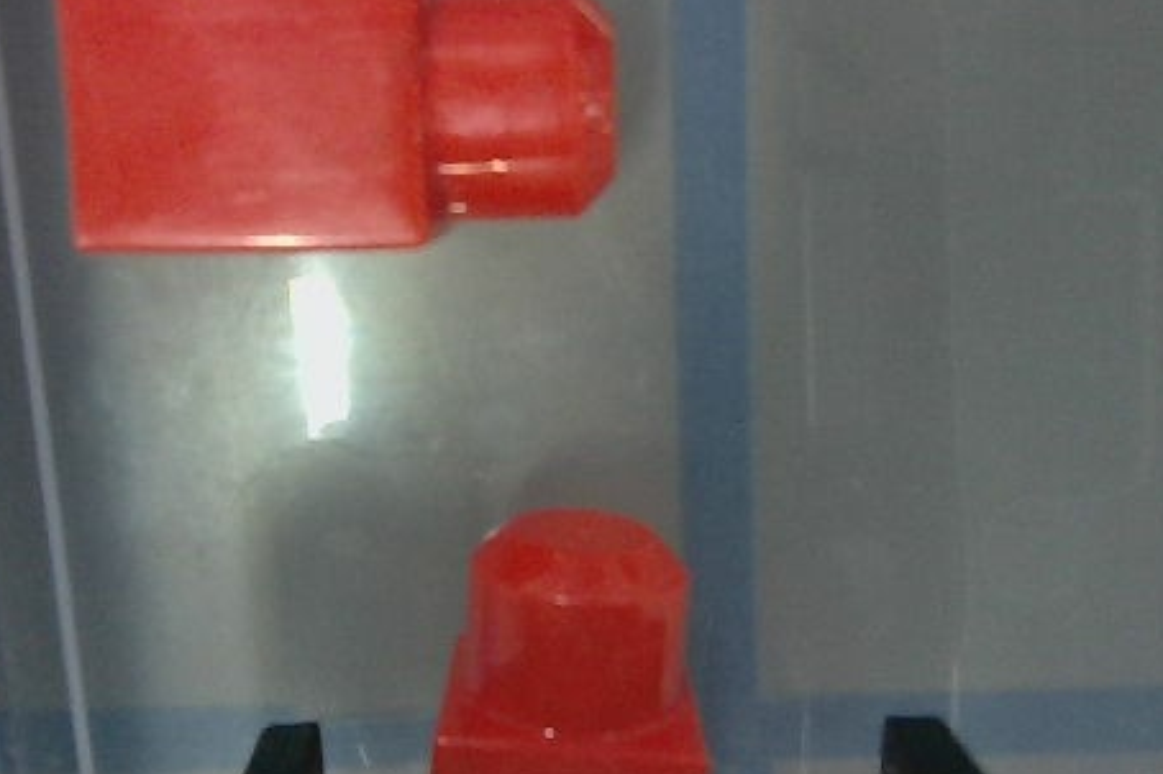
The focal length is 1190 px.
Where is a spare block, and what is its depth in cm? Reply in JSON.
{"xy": [318, 98], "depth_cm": 11.8}
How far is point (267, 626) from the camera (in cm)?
16.6
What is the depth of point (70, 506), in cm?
16.4
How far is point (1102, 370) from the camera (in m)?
0.156
